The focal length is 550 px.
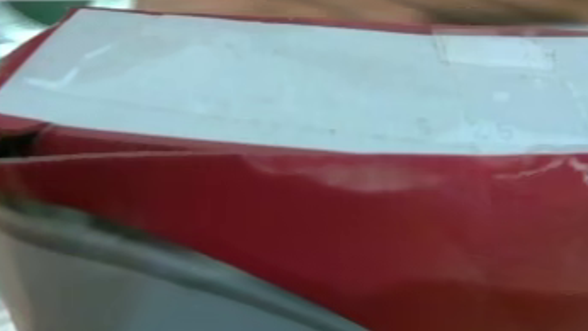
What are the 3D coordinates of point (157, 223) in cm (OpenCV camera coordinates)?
(-1.2, 0.5, 5.0)

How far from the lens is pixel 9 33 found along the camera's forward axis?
232 millimetres

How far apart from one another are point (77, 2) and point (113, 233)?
0.22 metres

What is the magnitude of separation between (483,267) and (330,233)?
0.01 m

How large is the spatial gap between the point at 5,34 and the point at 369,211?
0.23 meters

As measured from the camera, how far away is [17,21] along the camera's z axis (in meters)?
0.23

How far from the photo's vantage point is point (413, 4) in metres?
0.37

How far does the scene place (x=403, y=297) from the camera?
51mm

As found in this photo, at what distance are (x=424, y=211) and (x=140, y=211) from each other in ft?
0.08

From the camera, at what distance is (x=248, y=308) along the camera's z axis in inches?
2.03

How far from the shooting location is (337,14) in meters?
0.34

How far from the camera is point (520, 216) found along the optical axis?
0.162ft

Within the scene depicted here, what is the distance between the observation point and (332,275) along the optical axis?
0.05 m

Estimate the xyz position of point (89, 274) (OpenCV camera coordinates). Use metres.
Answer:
(-0.019, 0.010, 0.053)

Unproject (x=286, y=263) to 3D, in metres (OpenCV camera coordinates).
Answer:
(-0.001, 0.009, 0.050)

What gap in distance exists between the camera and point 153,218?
0.05 metres
